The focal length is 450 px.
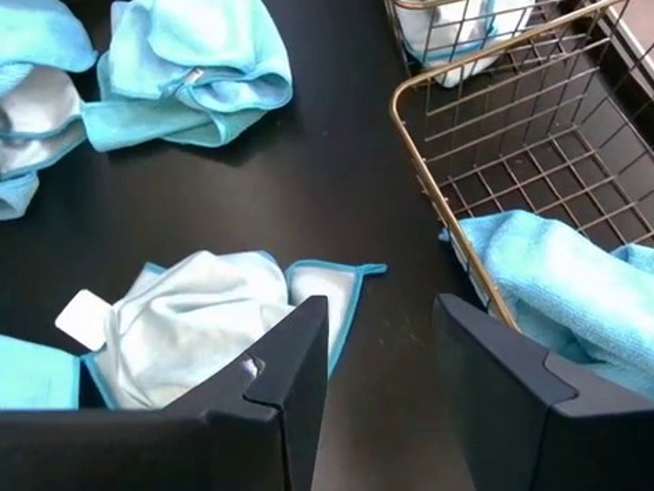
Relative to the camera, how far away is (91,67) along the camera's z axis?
1.554 feet

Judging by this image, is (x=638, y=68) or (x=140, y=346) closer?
(x=140, y=346)

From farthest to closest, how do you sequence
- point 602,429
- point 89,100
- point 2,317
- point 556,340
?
point 89,100 > point 2,317 > point 556,340 > point 602,429

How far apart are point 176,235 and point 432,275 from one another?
0.727 feet

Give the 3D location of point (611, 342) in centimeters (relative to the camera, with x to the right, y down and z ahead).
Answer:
(16.0, 5.4, 24.4)

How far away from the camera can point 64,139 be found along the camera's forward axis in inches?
17.21

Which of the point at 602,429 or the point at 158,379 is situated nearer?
the point at 602,429

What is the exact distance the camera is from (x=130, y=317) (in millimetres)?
344

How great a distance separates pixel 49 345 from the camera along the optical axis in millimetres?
377

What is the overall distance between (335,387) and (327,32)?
348 mm

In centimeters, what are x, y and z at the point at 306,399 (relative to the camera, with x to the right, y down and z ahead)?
(-0.3, 2.5, 7.5)

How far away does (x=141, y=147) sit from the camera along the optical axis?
43.5 centimetres

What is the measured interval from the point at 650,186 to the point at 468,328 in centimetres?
38.2

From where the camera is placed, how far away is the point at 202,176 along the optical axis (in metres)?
0.417

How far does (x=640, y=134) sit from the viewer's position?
0.383 meters

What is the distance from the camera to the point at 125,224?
0.408m

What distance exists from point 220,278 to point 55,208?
0.193 metres

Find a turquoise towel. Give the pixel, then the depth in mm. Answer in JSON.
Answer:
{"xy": [602, 302], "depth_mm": 256}
